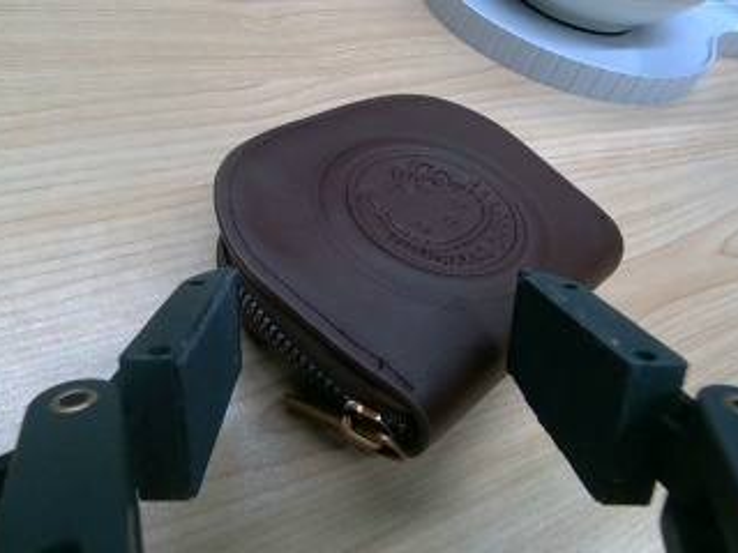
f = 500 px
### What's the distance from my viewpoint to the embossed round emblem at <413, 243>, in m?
0.125 m

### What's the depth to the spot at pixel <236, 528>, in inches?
4.2 in

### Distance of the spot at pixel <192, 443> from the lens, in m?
0.070 m

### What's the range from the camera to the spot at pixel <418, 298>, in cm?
11.5 cm

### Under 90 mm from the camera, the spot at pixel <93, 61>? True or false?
false

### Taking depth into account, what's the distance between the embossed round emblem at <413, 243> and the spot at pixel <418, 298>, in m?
0.016 m

